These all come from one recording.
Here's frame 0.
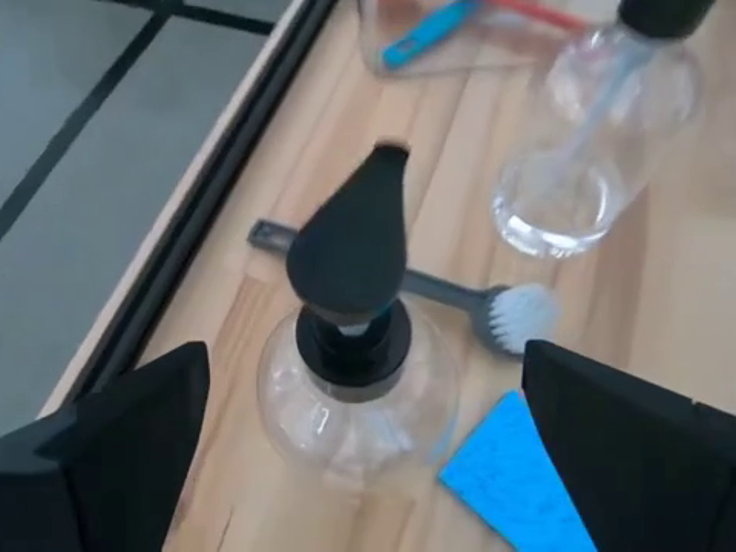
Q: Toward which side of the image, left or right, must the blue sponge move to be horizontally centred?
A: Left.
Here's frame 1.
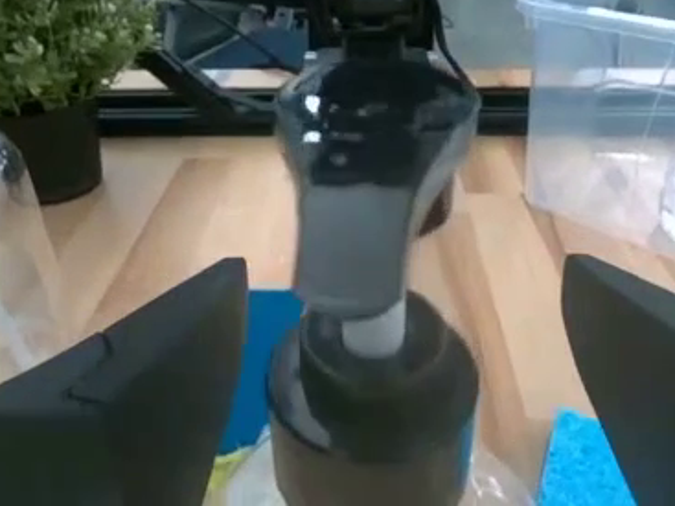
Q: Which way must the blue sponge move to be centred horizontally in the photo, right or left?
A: Left.
